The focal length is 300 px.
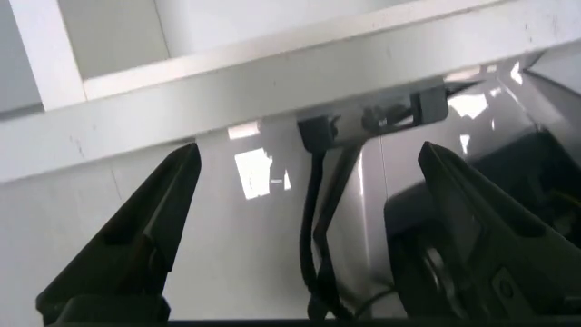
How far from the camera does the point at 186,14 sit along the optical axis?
0.761 feet

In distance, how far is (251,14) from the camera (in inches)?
9.21

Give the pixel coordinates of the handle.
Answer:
(372, 115)

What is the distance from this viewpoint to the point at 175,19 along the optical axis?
233 mm
